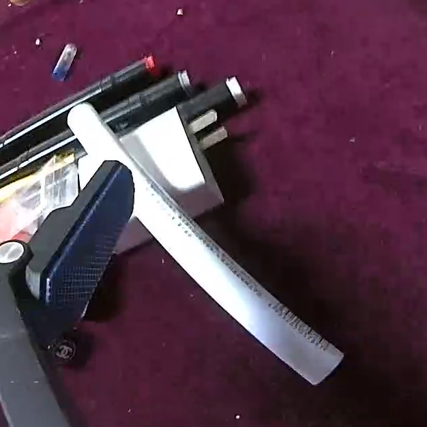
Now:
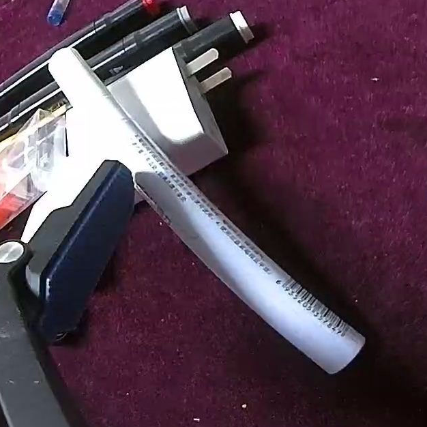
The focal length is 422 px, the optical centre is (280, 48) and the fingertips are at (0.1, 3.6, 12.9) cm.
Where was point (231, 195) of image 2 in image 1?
[227, 235]
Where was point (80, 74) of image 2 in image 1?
[94, 126]
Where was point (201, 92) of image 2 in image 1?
[201, 149]
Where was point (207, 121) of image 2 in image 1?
[206, 173]
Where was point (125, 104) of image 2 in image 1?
[135, 155]
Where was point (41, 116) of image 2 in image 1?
[54, 162]
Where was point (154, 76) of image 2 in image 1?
[159, 131]
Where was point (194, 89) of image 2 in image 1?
[195, 145]
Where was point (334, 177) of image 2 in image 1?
[317, 220]
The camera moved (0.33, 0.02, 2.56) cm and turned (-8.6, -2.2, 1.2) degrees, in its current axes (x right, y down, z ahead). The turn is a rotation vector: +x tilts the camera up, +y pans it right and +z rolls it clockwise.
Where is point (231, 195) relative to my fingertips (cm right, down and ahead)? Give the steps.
In image 1: (227, 235)
Lens distortion: too large to triangulate
Depth ≈ 14.4 cm
Right of the camera ≈ -1.8 cm
Down from the camera ≈ 5.3 cm
From the fingertips = (right, down, depth) − fingertips = (-1.8, 5.3, 14.4) − (0.1, 3.6, 12.9) = (-1.9, 1.7, 1.5) cm
Between the fingers? no
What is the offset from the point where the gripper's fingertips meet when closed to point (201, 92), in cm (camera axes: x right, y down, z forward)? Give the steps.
In image 1: (201, 149)
Lens distortion: too large to triangulate
Depth ≈ 16.4 cm
Right of the camera = (x − centre x) × depth / focal length = (201 − 280) × 16.4 / 422 = -3.1 cm
Down from the camera = (y − centre y) × depth / focal length = (92 − 48) × 16.4 / 422 = 1.7 cm
From the fingertips = (right, down, depth) − fingertips = (-3.1, 1.7, 16.4) − (0.1, 3.6, 12.9) = (-3.2, -1.9, 3.5) cm
Between the fingers? no
